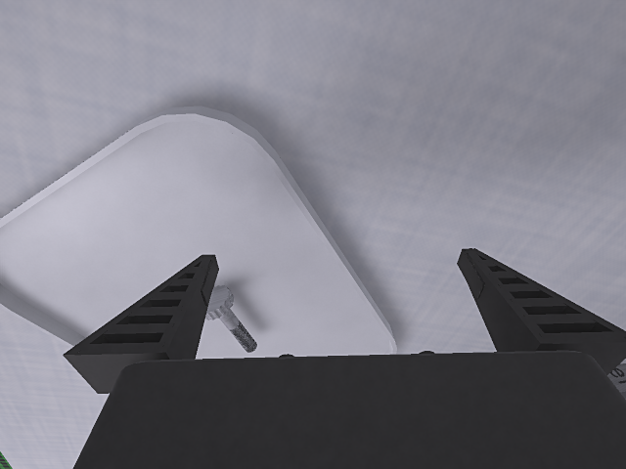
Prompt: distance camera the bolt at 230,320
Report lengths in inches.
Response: 6.9

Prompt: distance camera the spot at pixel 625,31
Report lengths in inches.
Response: 4.6

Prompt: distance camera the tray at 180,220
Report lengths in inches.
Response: 5.9

